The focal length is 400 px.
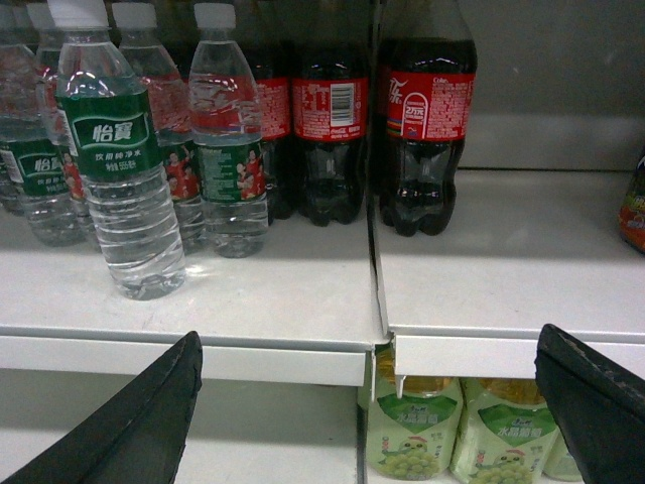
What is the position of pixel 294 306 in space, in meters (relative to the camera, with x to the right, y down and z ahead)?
(-0.030, 0.047, 0.344)

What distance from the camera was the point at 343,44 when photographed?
1.248 feet

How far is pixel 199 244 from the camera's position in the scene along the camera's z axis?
0.412 meters

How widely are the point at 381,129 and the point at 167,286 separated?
0.282 metres

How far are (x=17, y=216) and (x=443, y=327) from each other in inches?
20.15

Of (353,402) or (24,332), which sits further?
(353,402)

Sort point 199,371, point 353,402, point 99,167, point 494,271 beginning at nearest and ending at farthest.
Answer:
point 199,371 → point 99,167 → point 494,271 → point 353,402

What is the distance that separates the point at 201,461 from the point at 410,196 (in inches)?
15.95

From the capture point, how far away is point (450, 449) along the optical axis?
0.430 m

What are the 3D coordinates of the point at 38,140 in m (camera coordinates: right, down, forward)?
(-0.270, -0.102, 0.371)

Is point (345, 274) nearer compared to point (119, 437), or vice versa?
point (119, 437)

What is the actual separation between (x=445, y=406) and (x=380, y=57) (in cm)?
38.7

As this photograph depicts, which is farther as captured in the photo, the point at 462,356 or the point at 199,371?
the point at 462,356

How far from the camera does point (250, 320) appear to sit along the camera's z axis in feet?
1.077

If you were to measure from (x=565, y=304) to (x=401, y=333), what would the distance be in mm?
144

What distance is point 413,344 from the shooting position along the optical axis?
297 mm

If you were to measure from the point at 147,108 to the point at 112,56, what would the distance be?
1.47 inches

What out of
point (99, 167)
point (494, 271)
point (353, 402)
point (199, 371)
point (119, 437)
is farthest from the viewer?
point (353, 402)

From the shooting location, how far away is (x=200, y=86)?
1.103 ft

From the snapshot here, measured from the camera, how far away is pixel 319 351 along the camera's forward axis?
30.9 centimetres

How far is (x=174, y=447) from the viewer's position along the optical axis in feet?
0.277

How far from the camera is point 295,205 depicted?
48.6 cm

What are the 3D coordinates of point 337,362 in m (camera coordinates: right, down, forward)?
(0.006, 0.086, 0.308)
